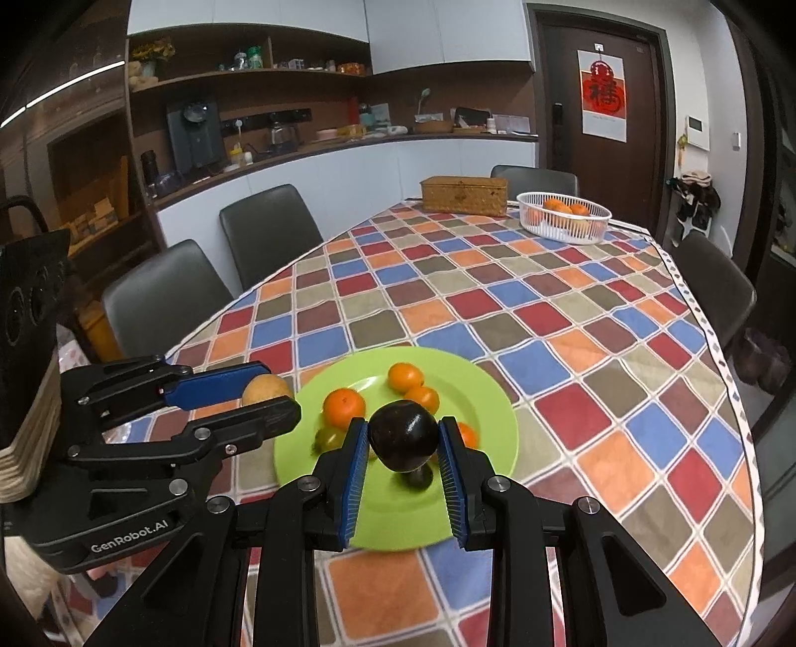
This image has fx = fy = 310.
Of the wicker box @ (479, 196) and the dark fruit @ (402, 432), the more compact one in real life is the dark fruit.
Carrying the white basket @ (576, 230) to the dark fruit @ (402, 432) means a horizontal move to the left in the frame.
Carrying the green plate @ (399, 517) to the white basket @ (576, 230) means a horizontal move to the right in the frame.
